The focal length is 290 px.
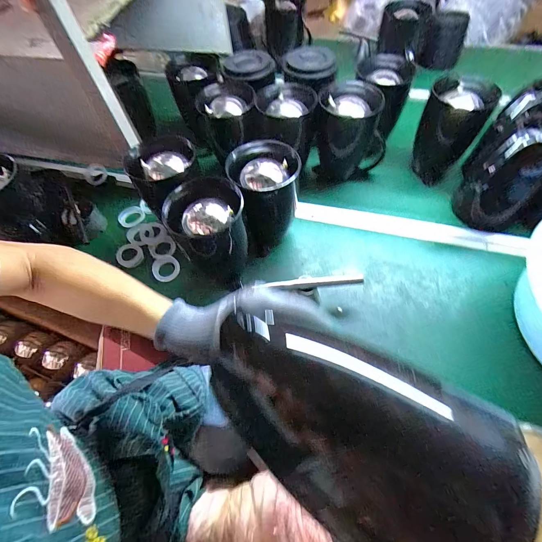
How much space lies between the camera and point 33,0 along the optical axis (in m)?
0.435

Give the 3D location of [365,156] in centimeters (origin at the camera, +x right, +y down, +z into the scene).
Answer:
(23.1, -28.1, 71.2)

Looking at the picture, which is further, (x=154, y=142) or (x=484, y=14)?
(x=484, y=14)

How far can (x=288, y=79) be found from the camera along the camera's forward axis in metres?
0.649

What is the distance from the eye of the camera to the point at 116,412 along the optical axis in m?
0.377

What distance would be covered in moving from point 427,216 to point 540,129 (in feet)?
0.797

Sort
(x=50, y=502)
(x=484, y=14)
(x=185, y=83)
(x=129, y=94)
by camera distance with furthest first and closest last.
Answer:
(x=484, y=14)
(x=129, y=94)
(x=185, y=83)
(x=50, y=502)

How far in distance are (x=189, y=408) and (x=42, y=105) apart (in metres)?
0.797

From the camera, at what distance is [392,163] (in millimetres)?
728

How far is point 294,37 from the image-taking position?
89.8 centimetres

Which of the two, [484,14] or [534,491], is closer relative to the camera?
[534,491]

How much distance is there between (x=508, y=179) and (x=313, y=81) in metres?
0.463

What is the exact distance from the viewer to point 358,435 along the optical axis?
0.205 m

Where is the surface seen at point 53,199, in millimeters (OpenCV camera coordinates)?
(-477, -156, 637)

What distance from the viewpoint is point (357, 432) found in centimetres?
20.5

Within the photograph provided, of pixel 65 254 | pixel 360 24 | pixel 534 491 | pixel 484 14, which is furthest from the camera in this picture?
pixel 360 24

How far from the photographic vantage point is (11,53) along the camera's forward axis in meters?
0.635

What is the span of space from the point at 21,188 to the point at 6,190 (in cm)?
2.5

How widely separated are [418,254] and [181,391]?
523 millimetres

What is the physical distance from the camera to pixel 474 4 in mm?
1239

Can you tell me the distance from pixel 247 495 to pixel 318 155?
26.74 inches

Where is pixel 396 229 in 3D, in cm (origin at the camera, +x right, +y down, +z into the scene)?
(28.0, -9.4, 65.2)
